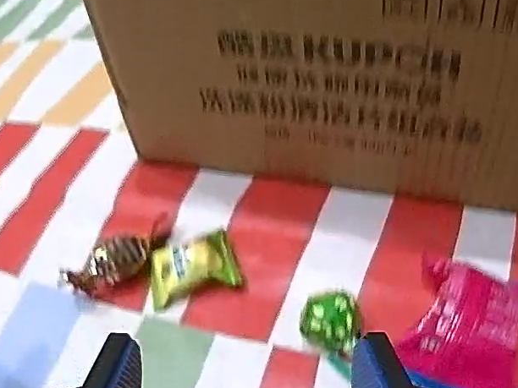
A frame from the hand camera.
1. To push the green candy at pixel (x=330, y=318) away from the pink packet at pixel (x=457, y=352), should I put my hand on the left or right side of the green candy at pixel (x=330, y=318), as seen from the camera?
Right
2. If the camera can't move and both are equally far away, which of the carton at pixel (x=382, y=17) or the green candy at pixel (x=330, y=318) would need a more telephoto setting to fill the picture?
The green candy
3. If this shot were displayed mirrored, like a selfie preview, is the green candy at pixel (x=330, y=318) on the right or left of the pink packet at pixel (x=457, y=352)?
Right
4. If only a small saucer is free to put one down on, which would fit on it more easily, the green candy at pixel (x=330, y=318) or the carton at pixel (x=382, y=17)?
The green candy
